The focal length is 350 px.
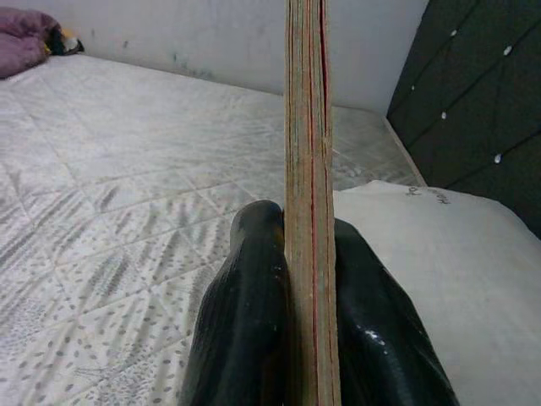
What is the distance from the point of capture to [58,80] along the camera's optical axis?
1039 millimetres

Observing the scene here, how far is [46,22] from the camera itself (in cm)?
114.1

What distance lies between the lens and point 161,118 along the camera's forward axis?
0.950 meters

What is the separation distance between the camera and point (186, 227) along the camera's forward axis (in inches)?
23.90

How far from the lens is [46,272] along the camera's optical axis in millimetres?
479

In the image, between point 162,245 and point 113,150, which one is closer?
point 162,245

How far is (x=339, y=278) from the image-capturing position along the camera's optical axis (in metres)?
0.066

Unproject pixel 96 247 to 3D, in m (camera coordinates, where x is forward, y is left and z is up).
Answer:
(0.533, 0.272, -0.071)

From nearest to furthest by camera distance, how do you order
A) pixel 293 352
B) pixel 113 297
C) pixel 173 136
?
pixel 293 352 → pixel 113 297 → pixel 173 136

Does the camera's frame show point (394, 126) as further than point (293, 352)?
Yes

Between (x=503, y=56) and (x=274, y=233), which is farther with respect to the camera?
(x=503, y=56)

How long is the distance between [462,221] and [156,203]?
20.44 inches

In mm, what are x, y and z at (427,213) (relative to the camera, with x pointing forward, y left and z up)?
(524, -238, -18)

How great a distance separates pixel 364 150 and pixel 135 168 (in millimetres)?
641

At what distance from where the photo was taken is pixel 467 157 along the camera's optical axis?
76.6cm

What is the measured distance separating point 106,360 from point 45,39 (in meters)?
1.211

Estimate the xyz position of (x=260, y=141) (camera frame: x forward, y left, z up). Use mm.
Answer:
(943, 31, 165)

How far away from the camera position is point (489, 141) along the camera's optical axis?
0.702m

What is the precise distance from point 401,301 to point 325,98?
0.046 m

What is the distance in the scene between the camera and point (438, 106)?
0.918 m

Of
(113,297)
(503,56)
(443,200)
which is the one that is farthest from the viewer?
(503,56)

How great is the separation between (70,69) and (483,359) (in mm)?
1316

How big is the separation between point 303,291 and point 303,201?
0.018 m
